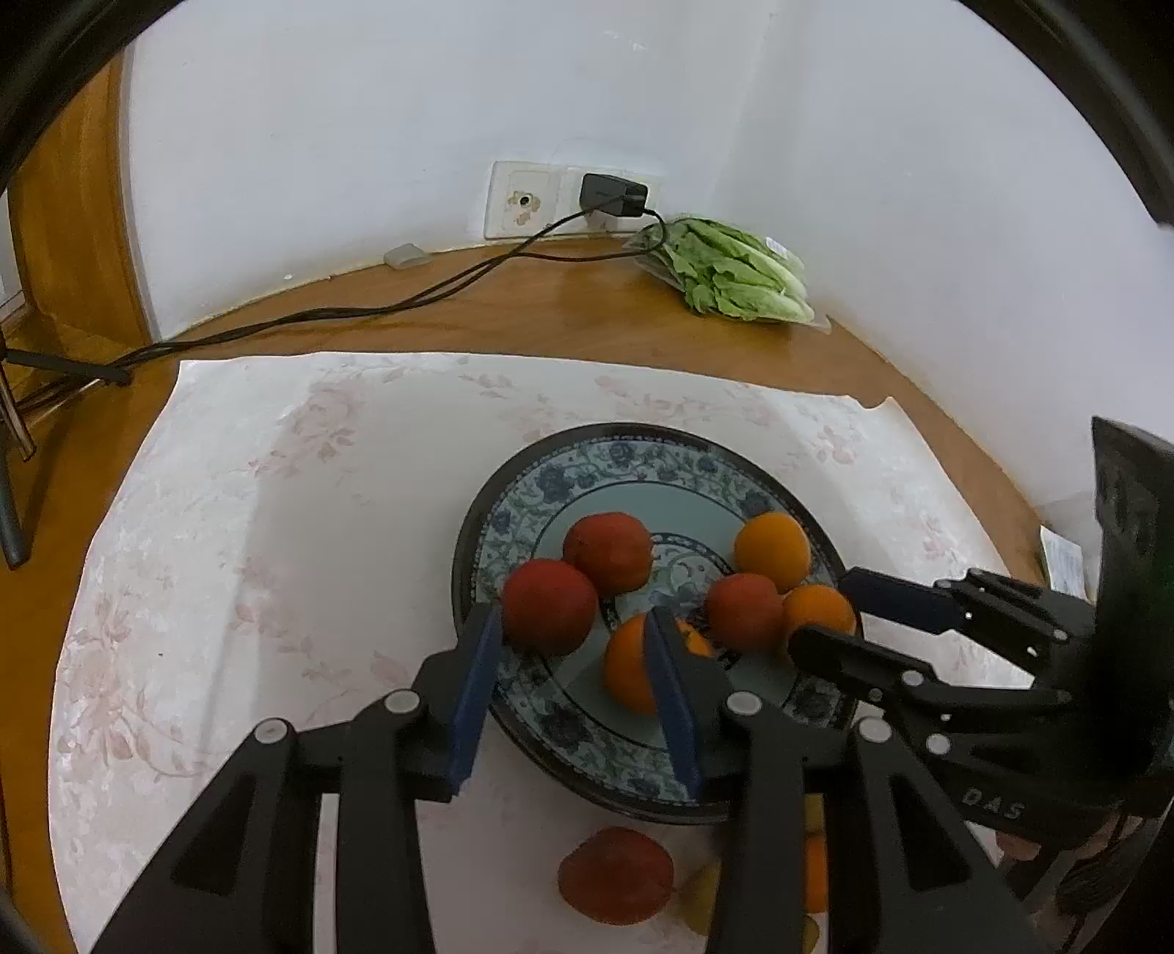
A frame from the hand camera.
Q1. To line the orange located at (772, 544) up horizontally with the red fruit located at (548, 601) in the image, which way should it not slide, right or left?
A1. right

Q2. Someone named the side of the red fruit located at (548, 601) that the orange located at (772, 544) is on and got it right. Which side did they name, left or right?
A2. right

